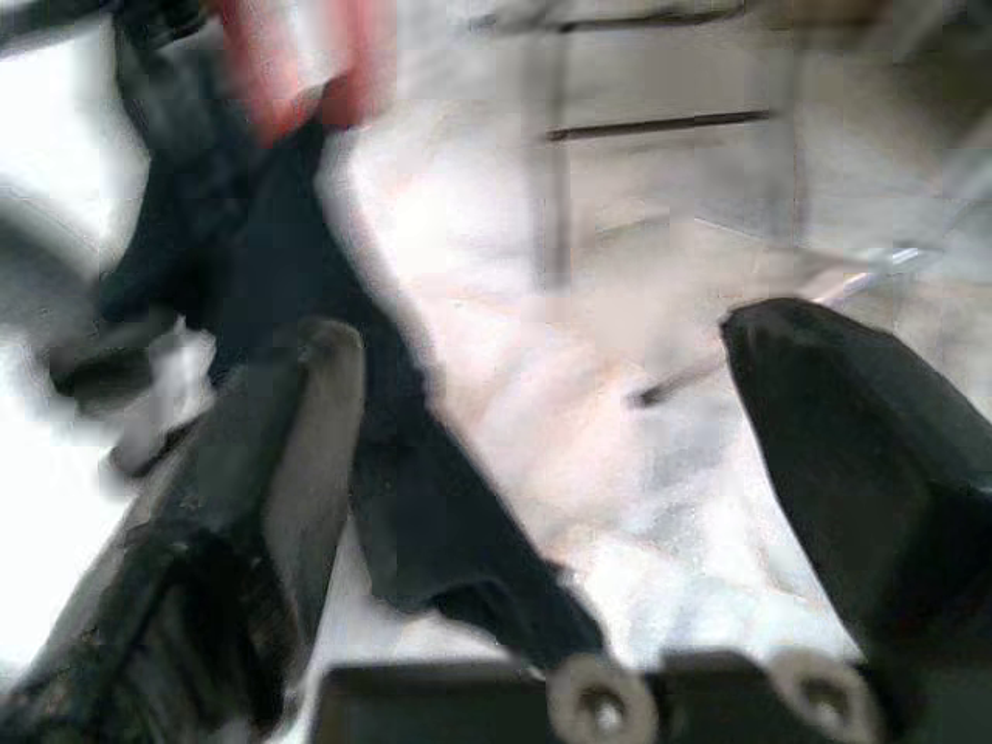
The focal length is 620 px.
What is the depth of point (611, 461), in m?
0.91
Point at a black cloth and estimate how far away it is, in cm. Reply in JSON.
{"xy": [876, 448], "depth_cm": 6.6}
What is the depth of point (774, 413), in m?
0.09
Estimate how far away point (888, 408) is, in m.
0.07
